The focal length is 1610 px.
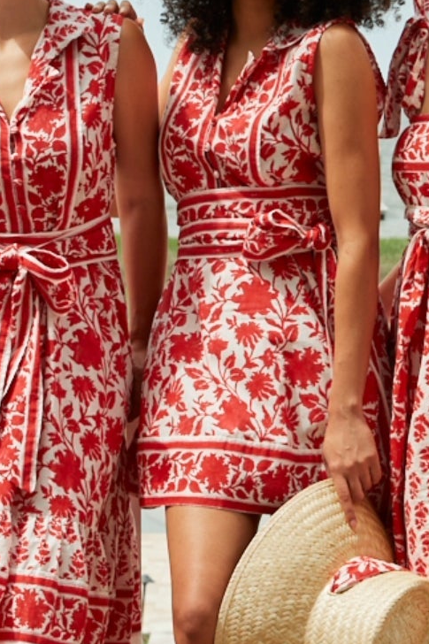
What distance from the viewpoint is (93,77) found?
2.56 metres

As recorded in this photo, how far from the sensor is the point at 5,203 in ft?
8.26

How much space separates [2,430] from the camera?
2.48 meters

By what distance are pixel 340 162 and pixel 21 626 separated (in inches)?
33.4

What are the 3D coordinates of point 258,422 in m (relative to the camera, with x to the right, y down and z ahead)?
(0.07, 0.15, 2.48)

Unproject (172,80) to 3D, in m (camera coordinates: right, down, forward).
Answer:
(-0.07, -0.40, 2.67)

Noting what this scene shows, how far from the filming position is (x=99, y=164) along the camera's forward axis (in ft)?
8.34

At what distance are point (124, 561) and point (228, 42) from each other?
0.87m

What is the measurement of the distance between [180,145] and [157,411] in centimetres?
43

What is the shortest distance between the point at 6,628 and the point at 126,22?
98 centimetres

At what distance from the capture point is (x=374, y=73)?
101 inches

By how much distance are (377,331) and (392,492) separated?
26 centimetres

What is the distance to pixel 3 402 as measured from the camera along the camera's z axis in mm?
2489

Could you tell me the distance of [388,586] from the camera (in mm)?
2345

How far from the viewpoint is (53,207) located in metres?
2.52

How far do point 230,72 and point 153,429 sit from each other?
0.59 metres

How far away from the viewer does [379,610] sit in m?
2.30

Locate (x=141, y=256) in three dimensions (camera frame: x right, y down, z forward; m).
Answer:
(-0.12, -0.11, 2.68)
